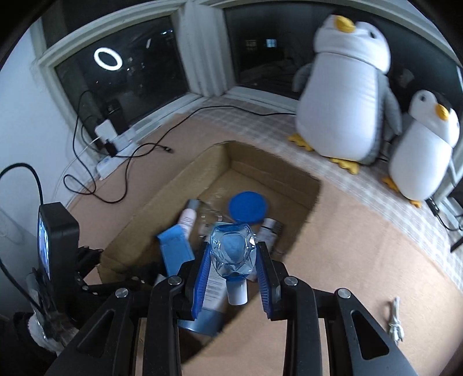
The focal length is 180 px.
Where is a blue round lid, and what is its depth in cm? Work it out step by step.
Pixel: (246, 206)
Edges: (229, 204), (266, 210)
Size in the image = sqrt((266 - 229)^2 + (210 - 204)^2) = 37 px
True size: about 5.0 cm
Distance = focal length * true size / size in the image = 180 * 5.0 / 37 = 24.3 cm
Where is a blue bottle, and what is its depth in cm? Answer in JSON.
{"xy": [233, 252], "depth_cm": 10.7}
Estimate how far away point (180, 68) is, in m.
0.436
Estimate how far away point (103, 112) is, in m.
0.313
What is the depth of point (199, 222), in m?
0.251
